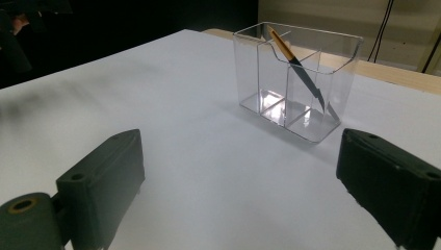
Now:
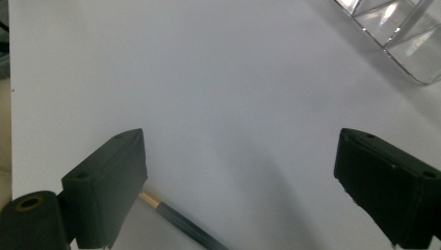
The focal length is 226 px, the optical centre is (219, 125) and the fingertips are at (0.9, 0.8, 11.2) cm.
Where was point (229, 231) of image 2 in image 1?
out of view
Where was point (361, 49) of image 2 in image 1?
[272, 131]
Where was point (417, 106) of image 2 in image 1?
[318, 157]
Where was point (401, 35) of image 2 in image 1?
[291, 118]
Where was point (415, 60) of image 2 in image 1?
[306, 130]
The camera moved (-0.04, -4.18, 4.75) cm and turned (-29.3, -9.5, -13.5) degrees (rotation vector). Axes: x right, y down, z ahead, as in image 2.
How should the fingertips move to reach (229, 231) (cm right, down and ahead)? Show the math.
Match in image 1: out of view, so can't triangulate
Depth by eye ≈ 14.8 cm
Right of the camera = (x − centre x) × depth / focal length = (229 − 219) × 14.8 / 226 = 0.7 cm
Down from the camera = (y − centre y) × depth / focal length = (231 − 125) × 14.8 / 226 = 6.9 cm
From the fingertips = (right, down, depth) − fingertips = (0.7, 6.9, 14.8) − (0.9, 0.8, 11.2) = (-0.2, 6.1, 3.6) cm
Between the fingers? no
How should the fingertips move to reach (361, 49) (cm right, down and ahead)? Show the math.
Match in image 1: (272, 131)
Lens distortion: small, but the point shifts too little to triangulate reliably
Depth by eye ≈ 19.6 cm
Right of the camera = (x − centre x) × depth / focal length = (361 − 219) × 19.6 / 226 = 12.3 cm
Down from the camera = (y − centre y) × depth / focal length = (49 − 125) × 19.6 / 226 = -6.6 cm
From the fingertips = (right, down, depth) − fingertips = (12.3, -6.6, 19.6) − (0.9, 0.8, 11.2) = (11.4, -7.4, 8.4) cm
Between the fingers? no
